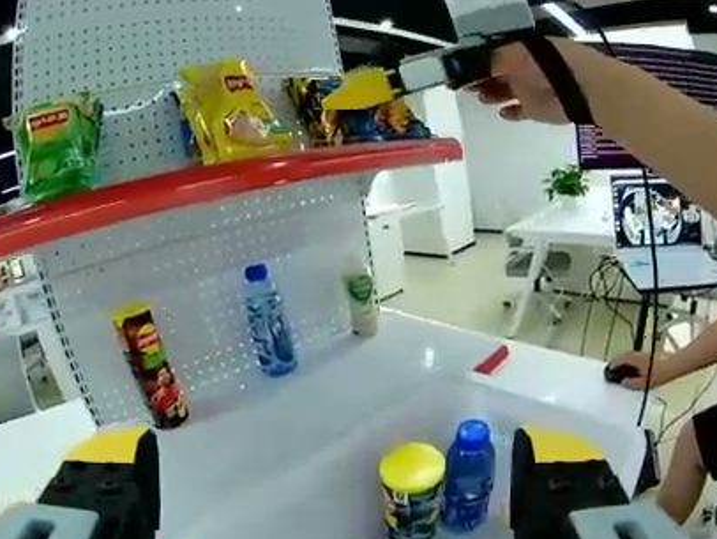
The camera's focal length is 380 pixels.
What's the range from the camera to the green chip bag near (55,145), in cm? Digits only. 29.4
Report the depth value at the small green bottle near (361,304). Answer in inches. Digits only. 30.3
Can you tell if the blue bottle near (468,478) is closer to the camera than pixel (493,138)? Yes
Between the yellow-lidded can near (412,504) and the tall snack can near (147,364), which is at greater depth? tall snack can
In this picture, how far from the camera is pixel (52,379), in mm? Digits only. 2484
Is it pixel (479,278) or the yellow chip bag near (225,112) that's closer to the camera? yellow chip bag near (225,112)
